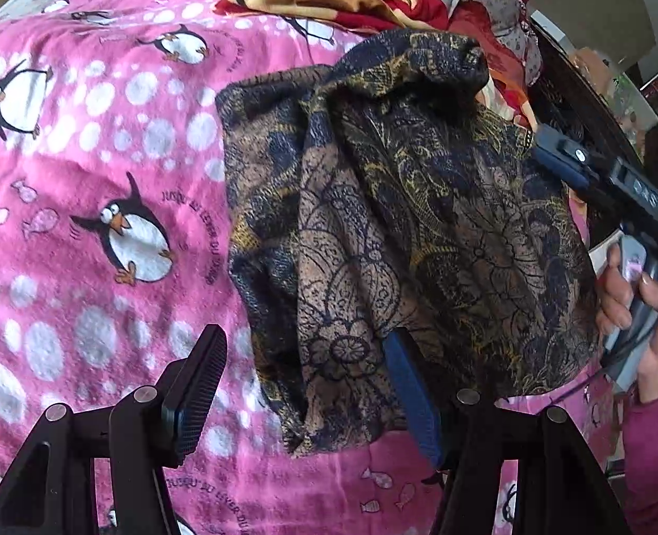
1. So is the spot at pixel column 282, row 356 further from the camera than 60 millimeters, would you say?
yes
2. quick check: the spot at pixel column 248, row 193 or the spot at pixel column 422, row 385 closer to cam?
The spot at pixel column 422, row 385, it seems.
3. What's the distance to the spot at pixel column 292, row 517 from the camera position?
127 millimeters or so.
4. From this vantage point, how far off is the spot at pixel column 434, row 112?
Estimated at 205 millimeters.
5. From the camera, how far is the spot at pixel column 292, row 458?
That's 139 millimeters.
